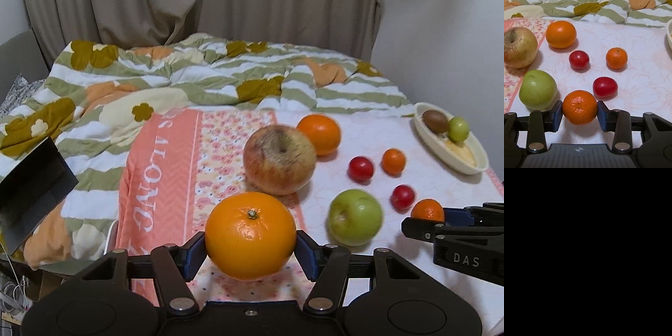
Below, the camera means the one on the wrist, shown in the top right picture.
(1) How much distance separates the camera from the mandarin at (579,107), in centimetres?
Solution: The mandarin at (579,107) has a depth from the camera of 12.1 centimetres.
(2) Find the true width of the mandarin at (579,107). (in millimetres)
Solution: The breadth of the mandarin at (579,107) is about 31 millimetres.
